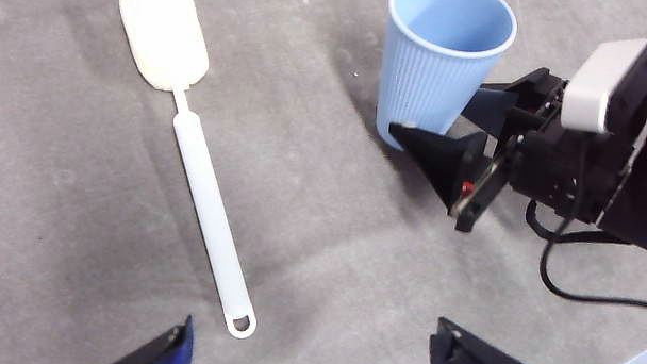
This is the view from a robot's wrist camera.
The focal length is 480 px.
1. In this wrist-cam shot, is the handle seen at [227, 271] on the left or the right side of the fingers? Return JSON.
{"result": "left"}
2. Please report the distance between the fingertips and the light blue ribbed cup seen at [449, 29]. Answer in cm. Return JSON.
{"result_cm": 30.7}
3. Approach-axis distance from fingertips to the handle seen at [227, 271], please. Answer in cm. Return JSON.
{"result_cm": 17.8}
